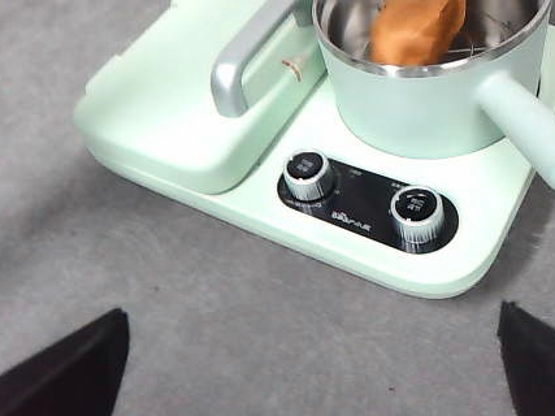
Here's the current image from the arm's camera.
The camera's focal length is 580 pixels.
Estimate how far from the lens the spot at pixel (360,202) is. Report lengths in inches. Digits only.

15.9

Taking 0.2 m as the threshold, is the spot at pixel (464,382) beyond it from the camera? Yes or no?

yes

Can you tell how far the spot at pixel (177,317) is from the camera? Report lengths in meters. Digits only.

0.455

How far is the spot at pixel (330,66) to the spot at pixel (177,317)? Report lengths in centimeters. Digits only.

22.0

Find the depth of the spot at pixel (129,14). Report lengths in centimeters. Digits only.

72.8

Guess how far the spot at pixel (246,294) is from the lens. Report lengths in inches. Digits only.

17.8

